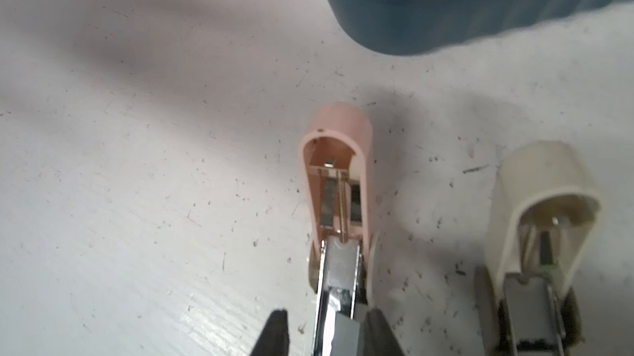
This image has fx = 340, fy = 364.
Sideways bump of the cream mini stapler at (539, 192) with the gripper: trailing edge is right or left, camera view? left
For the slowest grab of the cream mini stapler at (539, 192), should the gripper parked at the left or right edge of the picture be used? left
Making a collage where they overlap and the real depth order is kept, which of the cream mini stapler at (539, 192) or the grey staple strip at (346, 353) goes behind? the grey staple strip
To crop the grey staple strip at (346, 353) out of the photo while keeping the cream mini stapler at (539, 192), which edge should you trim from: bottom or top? bottom
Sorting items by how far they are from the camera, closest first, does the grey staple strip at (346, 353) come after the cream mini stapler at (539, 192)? yes
